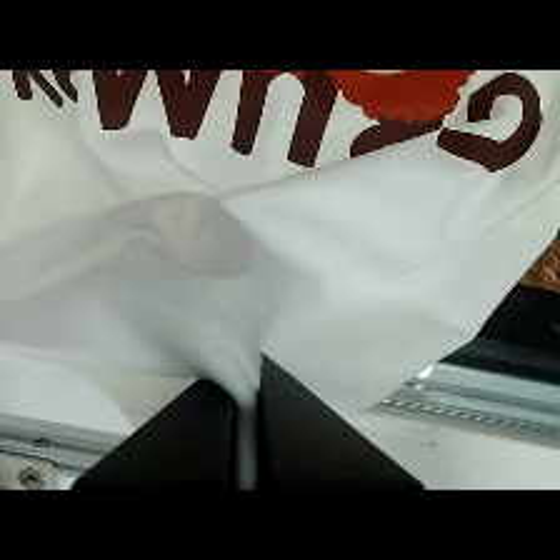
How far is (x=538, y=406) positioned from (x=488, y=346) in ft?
0.20

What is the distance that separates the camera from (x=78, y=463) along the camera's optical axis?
44.7 centimetres

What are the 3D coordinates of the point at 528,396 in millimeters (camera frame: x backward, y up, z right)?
(-396, -60, 196)

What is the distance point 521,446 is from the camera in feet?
1.36

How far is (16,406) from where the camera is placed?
0.43 meters

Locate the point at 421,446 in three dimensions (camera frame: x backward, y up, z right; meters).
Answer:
(-0.422, -0.101, 0.131)

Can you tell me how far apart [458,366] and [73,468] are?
0.979ft

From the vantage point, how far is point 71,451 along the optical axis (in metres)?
0.44

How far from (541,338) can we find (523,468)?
108mm

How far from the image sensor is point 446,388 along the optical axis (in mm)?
401

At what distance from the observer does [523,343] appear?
37.9 centimetres

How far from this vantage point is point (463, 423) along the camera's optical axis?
41.1 centimetres

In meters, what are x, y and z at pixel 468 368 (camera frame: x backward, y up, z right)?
(-0.393, -0.041, 0.154)

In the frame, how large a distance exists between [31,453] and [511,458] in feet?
1.18

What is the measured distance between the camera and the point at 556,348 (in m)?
0.38

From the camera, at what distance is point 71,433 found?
1.429 ft
